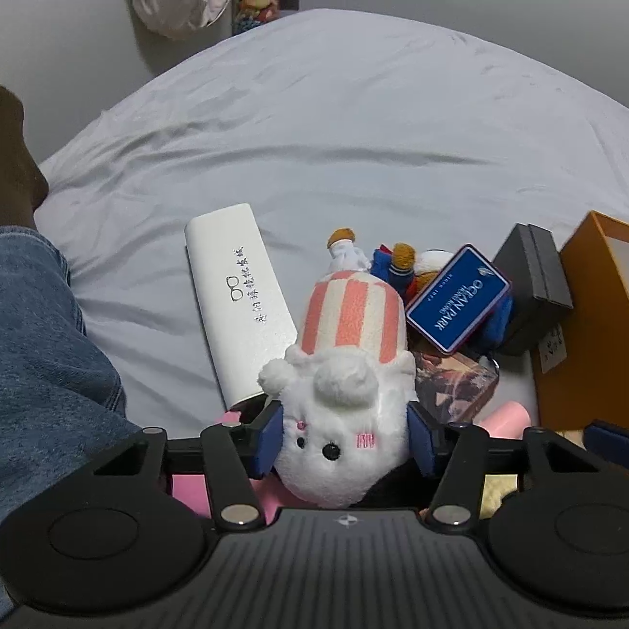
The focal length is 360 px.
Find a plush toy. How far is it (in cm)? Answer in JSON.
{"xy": [343, 385], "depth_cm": 13.5}
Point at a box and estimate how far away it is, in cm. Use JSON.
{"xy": [529, 258], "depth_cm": 22.4}
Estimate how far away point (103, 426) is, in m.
0.138
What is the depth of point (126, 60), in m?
0.982
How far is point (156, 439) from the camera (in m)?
0.085
